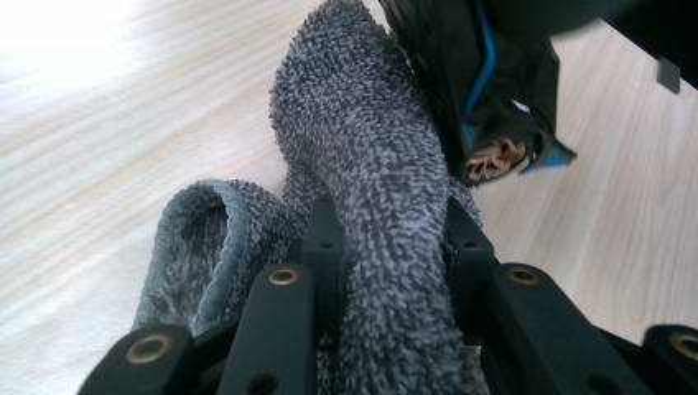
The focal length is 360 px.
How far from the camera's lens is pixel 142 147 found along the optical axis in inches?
5.53

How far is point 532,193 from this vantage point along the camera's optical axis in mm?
198

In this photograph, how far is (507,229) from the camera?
0.18 m

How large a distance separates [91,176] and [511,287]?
0.14 meters

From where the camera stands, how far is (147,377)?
0.162 feet

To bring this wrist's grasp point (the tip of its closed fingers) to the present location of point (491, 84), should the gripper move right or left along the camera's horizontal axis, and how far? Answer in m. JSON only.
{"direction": "right", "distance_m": 0.021}

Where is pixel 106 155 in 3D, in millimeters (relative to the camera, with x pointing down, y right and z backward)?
(-16, -93, -135)

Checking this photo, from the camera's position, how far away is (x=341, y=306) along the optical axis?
0.08 metres

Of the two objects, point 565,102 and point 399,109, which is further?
point 565,102

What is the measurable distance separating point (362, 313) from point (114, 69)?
0.15 m

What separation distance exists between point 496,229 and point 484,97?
0.371 feet

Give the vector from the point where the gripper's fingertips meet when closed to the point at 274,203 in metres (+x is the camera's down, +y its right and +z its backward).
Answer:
(-0.006, -0.031, 0.010)

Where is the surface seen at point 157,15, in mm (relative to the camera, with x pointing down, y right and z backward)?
(-88, -93, -172)

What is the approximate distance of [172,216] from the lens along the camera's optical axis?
10.2 centimetres

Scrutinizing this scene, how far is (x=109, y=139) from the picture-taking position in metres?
0.14

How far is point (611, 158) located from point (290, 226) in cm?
23.7

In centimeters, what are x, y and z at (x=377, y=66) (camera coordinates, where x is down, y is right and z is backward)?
(-3.4, 0.7, -9.3)

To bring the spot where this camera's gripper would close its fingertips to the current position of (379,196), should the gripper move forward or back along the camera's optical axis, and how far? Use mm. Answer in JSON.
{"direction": "back", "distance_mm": 36}

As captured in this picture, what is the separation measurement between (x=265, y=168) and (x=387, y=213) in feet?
0.30

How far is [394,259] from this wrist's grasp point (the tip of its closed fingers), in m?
0.04

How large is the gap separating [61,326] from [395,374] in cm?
10.6

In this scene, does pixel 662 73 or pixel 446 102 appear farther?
pixel 662 73

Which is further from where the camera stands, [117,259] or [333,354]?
[117,259]

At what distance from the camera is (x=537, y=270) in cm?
7.2

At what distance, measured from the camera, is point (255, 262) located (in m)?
0.09

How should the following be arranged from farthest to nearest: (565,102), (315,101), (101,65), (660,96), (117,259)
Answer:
(660,96) → (565,102) → (101,65) → (117,259) → (315,101)

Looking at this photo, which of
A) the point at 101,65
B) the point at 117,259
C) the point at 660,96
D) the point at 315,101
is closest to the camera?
the point at 315,101
